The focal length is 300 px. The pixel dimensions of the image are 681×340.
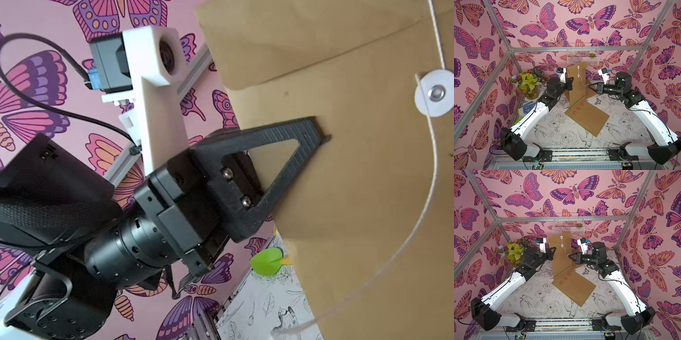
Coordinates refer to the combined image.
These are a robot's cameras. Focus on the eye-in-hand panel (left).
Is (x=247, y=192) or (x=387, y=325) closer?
(x=247, y=192)

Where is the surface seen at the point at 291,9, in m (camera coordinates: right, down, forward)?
(0.036, -0.078, 0.162)

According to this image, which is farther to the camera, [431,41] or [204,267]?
[204,267]

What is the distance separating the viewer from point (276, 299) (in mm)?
649

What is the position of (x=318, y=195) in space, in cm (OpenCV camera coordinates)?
(6.2, 1.6, 19.3)

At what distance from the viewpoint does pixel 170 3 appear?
688 mm

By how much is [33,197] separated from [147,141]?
0.083 metres

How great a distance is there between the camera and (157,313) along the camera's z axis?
807 millimetres

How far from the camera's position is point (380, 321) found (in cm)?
21.9

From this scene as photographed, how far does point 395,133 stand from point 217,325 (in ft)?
2.385

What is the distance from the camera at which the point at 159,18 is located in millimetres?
688

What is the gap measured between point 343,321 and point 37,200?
0.239 meters

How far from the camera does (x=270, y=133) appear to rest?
183 mm

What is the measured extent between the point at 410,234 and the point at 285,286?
51.3cm

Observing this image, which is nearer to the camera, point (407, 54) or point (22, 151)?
point (407, 54)

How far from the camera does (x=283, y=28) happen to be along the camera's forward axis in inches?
6.54

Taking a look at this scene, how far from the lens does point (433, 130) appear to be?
6.10 inches
